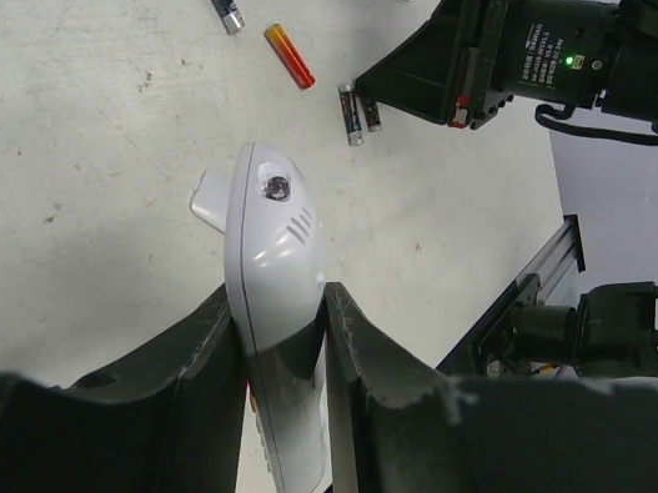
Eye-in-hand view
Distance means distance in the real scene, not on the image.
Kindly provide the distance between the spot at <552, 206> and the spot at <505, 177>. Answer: About 17.7 cm
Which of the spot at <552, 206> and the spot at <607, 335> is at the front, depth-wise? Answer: The spot at <607, 335>
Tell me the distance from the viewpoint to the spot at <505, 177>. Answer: About 57.9 cm
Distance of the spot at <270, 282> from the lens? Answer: About 10.1 cm
